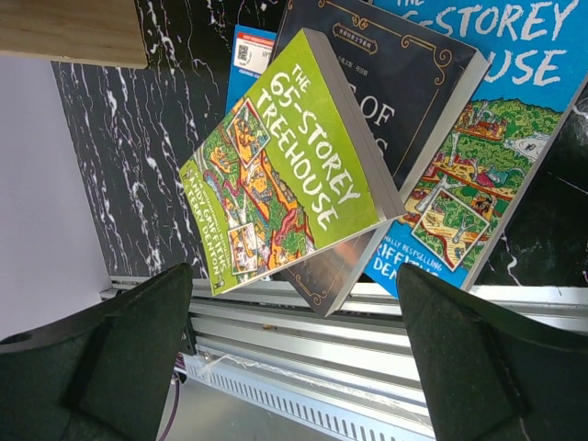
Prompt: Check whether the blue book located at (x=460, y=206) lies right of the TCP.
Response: Yes.

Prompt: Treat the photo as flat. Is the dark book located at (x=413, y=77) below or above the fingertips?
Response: Above.

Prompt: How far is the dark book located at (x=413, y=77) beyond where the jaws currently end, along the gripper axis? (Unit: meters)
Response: Roughly 0.105 m.

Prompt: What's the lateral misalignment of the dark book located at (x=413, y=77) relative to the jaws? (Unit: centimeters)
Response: 6.5 cm to the right.

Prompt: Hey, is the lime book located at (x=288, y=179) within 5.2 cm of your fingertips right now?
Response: No.

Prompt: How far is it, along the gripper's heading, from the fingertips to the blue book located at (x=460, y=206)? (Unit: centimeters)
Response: Roughly 6.7 cm.

